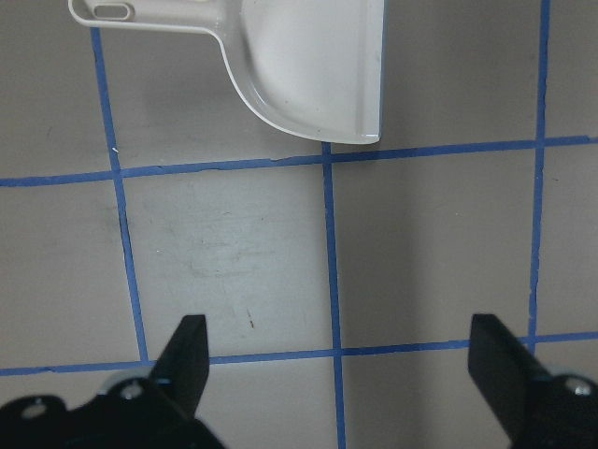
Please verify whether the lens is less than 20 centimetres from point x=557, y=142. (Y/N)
N.
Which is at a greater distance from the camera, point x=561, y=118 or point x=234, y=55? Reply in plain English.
Of point x=561, y=118 and point x=234, y=55, the one farther from the camera is point x=561, y=118.
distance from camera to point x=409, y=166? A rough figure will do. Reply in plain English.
In this image, the depth of point x=409, y=166 is roughly 49 centimetres.
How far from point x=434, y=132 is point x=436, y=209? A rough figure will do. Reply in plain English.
Going straight from point x=436, y=209 to point x=434, y=132 covers 9 centimetres.
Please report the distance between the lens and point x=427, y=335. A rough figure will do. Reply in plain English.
Point x=427, y=335 lies at roughly 52 centimetres from the camera.
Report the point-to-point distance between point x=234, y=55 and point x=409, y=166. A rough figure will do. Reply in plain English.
Going straight from point x=234, y=55 to point x=409, y=166 covers 22 centimetres.
